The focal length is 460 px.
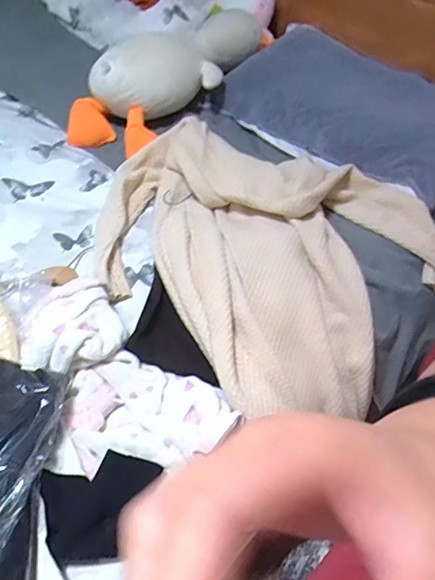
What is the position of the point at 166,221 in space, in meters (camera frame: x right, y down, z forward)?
(-0.109, -0.147, 0.985)

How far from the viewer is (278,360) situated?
77.5 centimetres

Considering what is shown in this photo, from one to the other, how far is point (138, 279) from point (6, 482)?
0.484 metres

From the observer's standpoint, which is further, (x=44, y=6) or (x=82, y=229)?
(x=44, y=6)

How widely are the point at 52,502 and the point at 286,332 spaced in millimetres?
460

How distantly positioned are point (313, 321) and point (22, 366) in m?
0.508

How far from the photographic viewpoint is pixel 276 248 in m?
0.914

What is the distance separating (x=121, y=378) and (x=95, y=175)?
620 mm

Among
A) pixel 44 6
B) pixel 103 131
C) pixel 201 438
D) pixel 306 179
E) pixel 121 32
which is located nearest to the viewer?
pixel 201 438

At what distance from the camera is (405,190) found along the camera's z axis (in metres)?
1.049

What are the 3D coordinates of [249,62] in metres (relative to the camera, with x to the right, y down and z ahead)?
(0.089, -0.638, 1.302)

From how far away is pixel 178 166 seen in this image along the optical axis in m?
1.078

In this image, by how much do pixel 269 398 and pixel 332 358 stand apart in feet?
0.551

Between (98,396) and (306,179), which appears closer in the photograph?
(98,396)

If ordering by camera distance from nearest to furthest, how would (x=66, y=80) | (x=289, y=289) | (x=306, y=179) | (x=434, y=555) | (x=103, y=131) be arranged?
(x=434, y=555)
(x=289, y=289)
(x=306, y=179)
(x=103, y=131)
(x=66, y=80)

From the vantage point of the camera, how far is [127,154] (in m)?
1.199

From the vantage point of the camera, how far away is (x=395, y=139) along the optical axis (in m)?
1.054

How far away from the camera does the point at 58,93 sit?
1347 millimetres

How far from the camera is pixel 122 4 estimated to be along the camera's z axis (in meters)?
1.564

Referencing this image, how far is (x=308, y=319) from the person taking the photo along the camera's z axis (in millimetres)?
844

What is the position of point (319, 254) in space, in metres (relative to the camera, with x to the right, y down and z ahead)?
(0.207, -0.072, 0.927)

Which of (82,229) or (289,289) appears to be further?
(82,229)

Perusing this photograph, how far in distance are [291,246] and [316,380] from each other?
27.5cm
